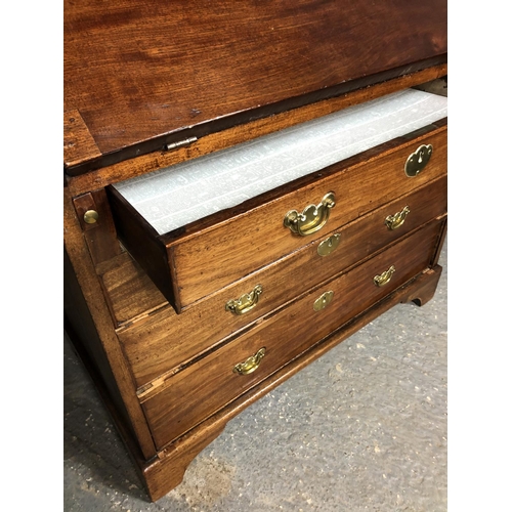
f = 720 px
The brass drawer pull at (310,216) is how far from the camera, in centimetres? 126.1 cm.
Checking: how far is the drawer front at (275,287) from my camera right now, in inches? 57.8 in.
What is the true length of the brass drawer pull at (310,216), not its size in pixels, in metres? 0.092 m.
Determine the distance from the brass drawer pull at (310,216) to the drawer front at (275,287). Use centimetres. 25.1 cm.
